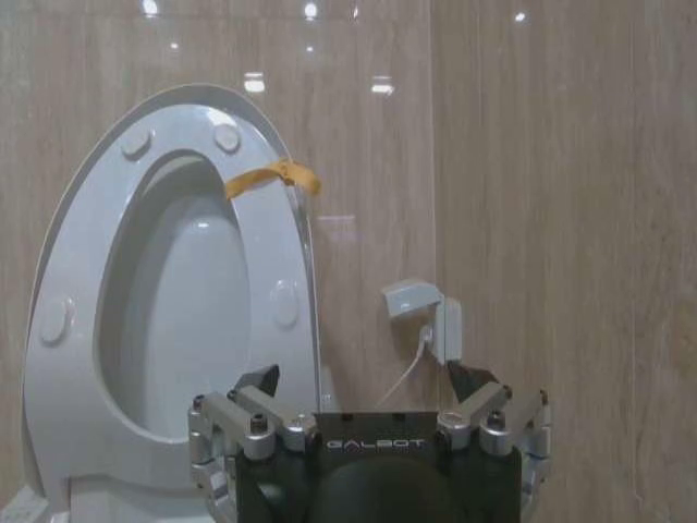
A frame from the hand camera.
what depth is the spot at pixel x=390, y=298 at Answer: 28.8 in.
What depth would a depth sensor at the camera report for the spot at pixel x=301, y=266? Answer: 18.4 in.
between the spot at pixel x=56, y=102 and the spot at pixel x=123, y=355 which is further from camera Answer: The spot at pixel x=56, y=102.
The spot at pixel x=332, y=344 to the spot at pixel x=618, y=260, how far? Answer: 21.8 in.
I'd like to know the distance between the spot at pixel x=301, y=266 and the spot at pixel x=123, y=355. Answer: 10.2 in.
How much distance lies between the spot at pixel x=56, y=102 and the spot at pixel x=388, y=385, point to point? Answer: 33.9 in.
